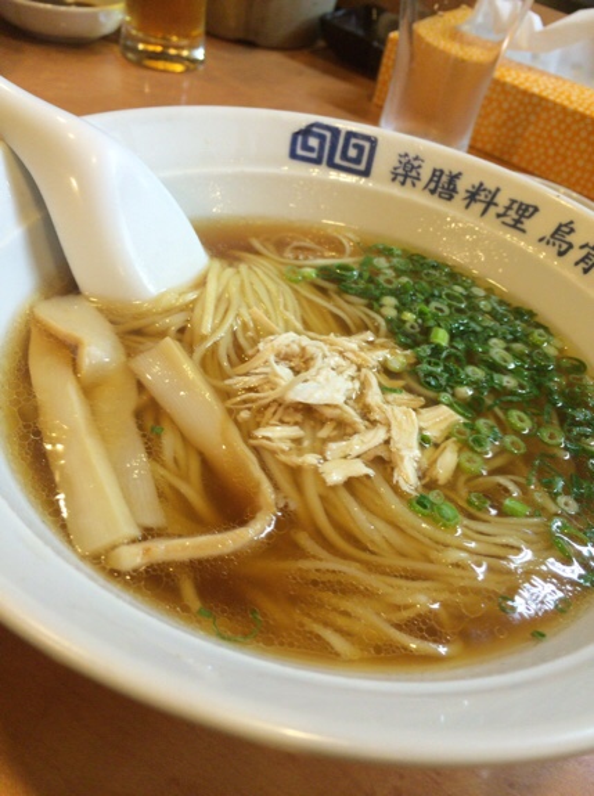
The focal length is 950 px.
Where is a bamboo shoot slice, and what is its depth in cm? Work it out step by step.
Pixel: (76, 451)
Edge pixels: (35, 327), (107, 548)
Size in pixels = √((107 - 35)² + (548 - 327)²) = 232 px
True size ≈ 6.2 cm
Depth = focal length × true size / size in pixels = 950 × 6.2 / 232 = 25.4 cm
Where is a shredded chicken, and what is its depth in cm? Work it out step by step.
Pixel: (338, 410)
Edge pixels: (236, 368), (454, 460)
Size in pixels = √((454 - 236)² + (460 - 368)²) = 237 px
True size ≈ 7.1 cm
Depth = focal length × true size / size in pixels = 950 × 7.1 / 237 = 28.5 cm
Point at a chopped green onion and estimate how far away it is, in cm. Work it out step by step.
Pixel: (229, 636)
Edge pixels: (198, 615), (259, 630)
Size in pixels = √((259 - 198)² + (630 - 615)²) = 63 px
True size ≈ 1.6 cm
Depth = focal length × true size / size in pixels = 950 × 1.6 / 63 = 24.1 cm
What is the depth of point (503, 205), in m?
0.361
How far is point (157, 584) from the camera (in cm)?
23.5
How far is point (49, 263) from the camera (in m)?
0.299
